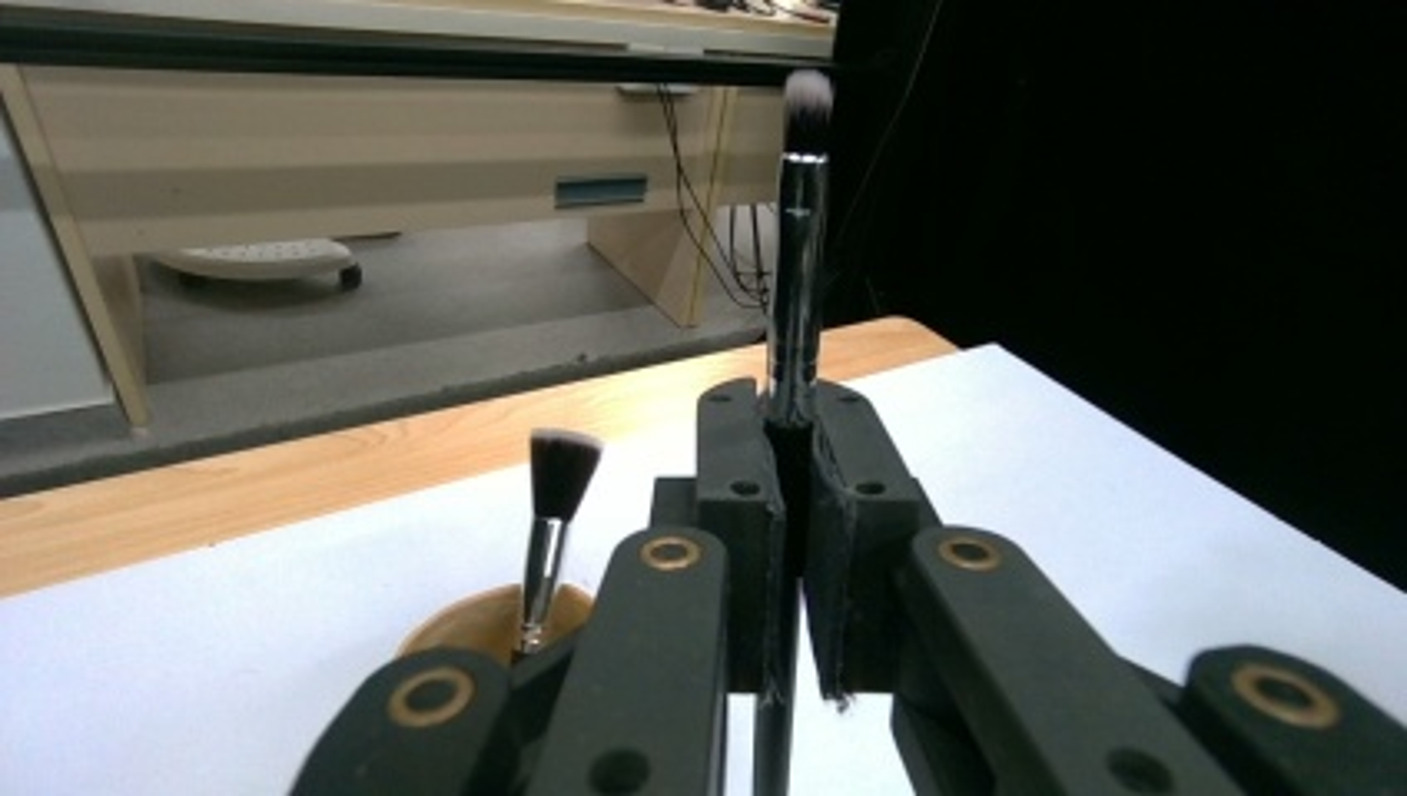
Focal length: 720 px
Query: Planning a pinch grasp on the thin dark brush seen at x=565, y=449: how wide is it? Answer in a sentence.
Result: The thin dark brush seen at x=565, y=449 has a width of 2.0 cm.
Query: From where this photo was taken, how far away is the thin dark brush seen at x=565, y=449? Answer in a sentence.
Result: Measured from the camera, the thin dark brush seen at x=565, y=449 is 24.8 cm away.
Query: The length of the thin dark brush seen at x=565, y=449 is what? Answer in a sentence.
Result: The longest visible dimension of the thin dark brush seen at x=565, y=449 is 3.0 cm.
